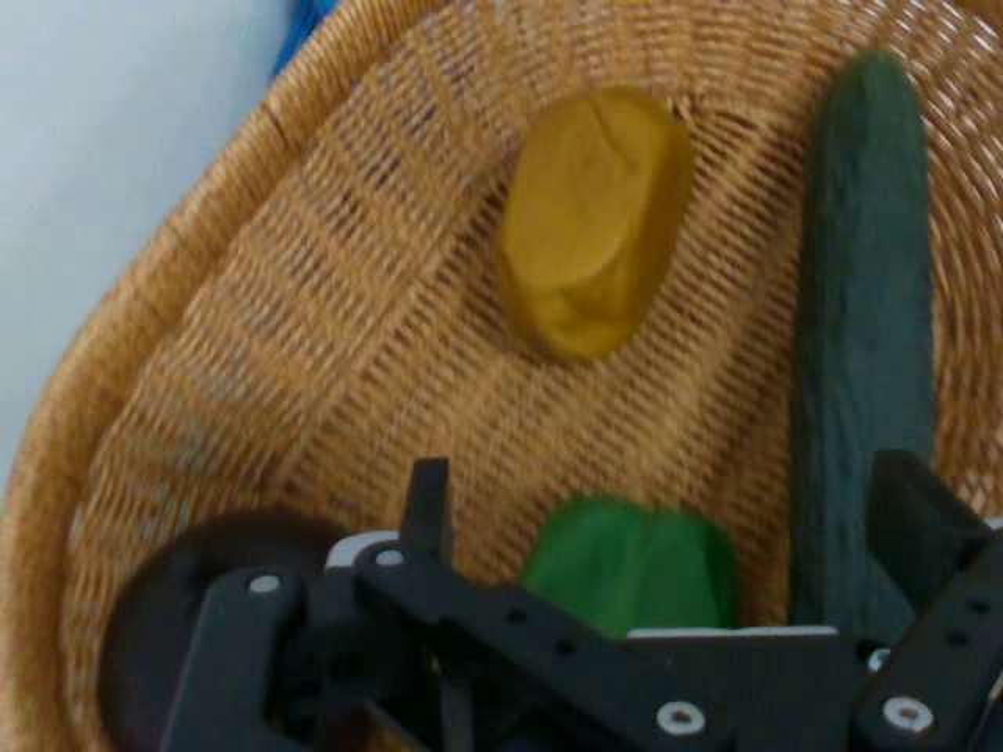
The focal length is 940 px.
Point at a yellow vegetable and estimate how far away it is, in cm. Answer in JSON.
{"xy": [601, 188], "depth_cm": 28.5}
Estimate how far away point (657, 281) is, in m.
0.313
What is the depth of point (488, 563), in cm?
30.8
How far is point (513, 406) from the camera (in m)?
0.324
